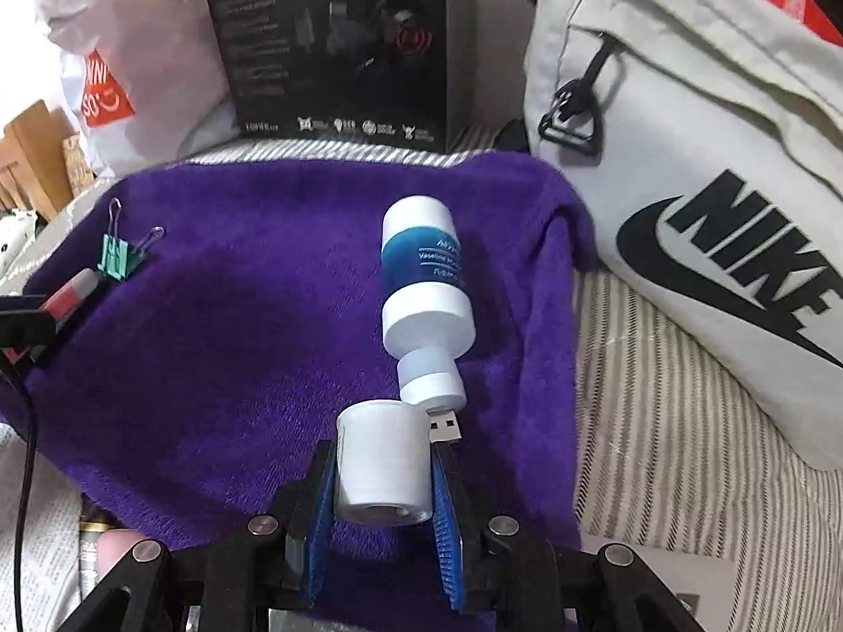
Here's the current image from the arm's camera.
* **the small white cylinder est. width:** 2.6 cm.
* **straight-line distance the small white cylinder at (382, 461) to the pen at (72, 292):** 18.7 cm.
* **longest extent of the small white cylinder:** 3.8 cm.
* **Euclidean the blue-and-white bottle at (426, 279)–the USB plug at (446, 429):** 5.6 cm.
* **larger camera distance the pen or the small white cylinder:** The pen.
